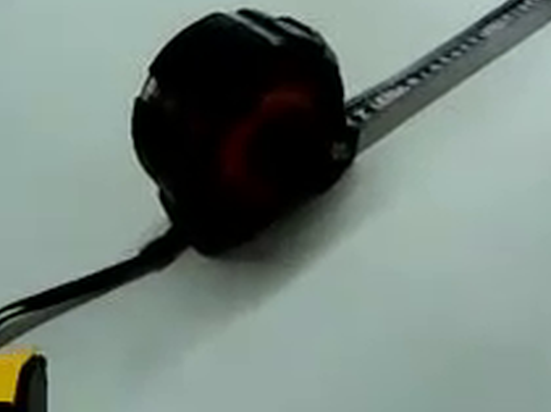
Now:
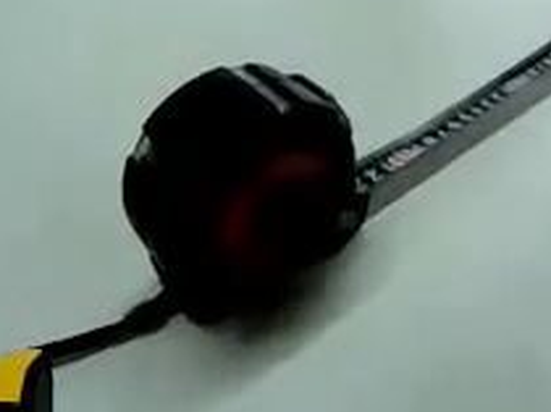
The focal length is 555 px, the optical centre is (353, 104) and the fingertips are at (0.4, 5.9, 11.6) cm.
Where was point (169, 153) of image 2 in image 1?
[172, 91]
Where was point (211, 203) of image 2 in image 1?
[211, 135]
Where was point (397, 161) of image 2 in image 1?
[384, 100]
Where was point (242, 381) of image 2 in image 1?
[248, 305]
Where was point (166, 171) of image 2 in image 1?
[170, 108]
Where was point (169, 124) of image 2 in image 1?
[171, 65]
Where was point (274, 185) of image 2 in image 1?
[268, 114]
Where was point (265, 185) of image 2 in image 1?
[260, 116]
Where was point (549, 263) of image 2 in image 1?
[533, 189]
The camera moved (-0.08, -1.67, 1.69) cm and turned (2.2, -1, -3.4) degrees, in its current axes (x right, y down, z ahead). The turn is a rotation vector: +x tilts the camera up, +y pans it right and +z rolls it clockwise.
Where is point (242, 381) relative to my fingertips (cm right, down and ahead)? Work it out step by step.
In image 1: (248, 305)
Lens distortion: too large to triangulate
Depth by eye ≈ 17.9 cm
Right of the camera ≈ -4.0 cm
Down from the camera ≈ 10.0 cm
From the fingertips = (right, down, depth) - fingertips = (-4.0, 10.0, 17.9) - (0.4, 5.9, 11.6) = (-4.4, 4.1, 6.3) cm
Between the fingers? no
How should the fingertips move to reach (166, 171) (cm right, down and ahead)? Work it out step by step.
In image 1: (170, 108)
Lens distortion: too large to triangulate
Depth by eye ≈ 16.8 cm
Right of the camera ≈ -5.9 cm
Down from the camera ≈ 2.1 cm
From the fingertips = (right, down, depth) - fingertips = (-5.9, 2.1, 16.8) - (0.4, 5.9, 11.6) = (-6.3, -3.8, 5.2) cm
Between the fingers? no
